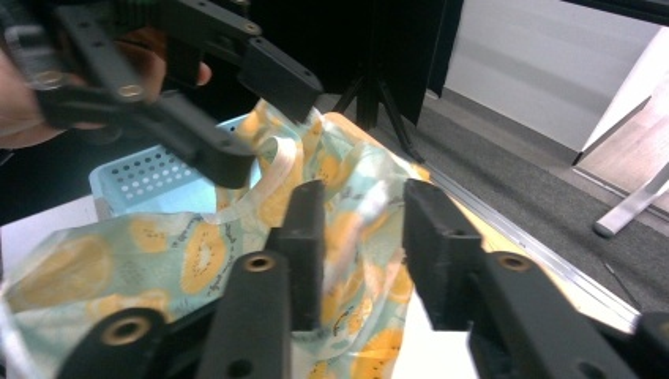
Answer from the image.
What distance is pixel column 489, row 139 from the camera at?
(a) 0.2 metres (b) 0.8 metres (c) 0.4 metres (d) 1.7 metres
(d) 1.7 metres
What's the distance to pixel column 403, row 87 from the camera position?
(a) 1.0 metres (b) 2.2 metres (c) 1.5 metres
(c) 1.5 metres
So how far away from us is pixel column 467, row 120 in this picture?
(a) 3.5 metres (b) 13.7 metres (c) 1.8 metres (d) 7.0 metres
(c) 1.8 metres
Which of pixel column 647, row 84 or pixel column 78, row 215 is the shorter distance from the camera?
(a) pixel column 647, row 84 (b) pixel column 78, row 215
(b) pixel column 78, row 215
